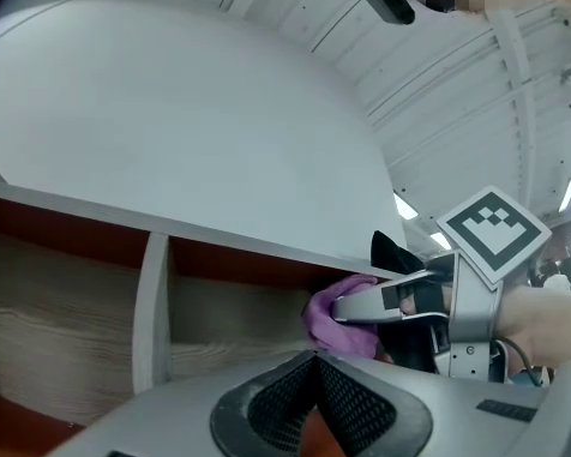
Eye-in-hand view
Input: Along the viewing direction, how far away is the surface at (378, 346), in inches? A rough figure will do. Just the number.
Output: 6
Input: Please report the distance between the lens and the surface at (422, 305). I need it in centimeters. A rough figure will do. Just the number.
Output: 10
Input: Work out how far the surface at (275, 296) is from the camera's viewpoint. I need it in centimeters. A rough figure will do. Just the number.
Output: 27
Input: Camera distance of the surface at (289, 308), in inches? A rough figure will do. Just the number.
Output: 11
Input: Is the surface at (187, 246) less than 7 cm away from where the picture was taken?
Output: no
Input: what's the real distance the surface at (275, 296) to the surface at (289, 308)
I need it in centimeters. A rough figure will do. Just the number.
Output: 3
